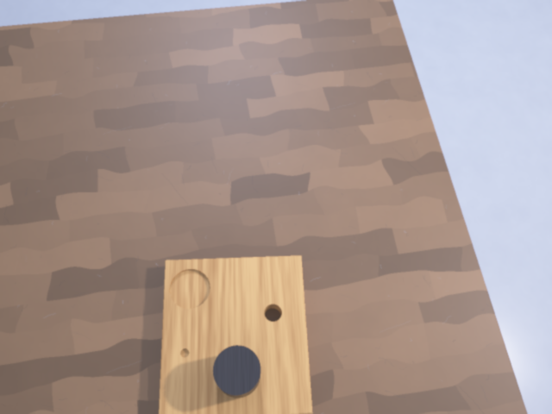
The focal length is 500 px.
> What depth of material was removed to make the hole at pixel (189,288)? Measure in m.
0.003 m
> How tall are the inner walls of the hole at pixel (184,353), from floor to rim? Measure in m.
0.003 m
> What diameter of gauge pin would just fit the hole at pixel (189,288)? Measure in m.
0.039 m
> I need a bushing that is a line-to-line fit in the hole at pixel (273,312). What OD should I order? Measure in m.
0.017 m
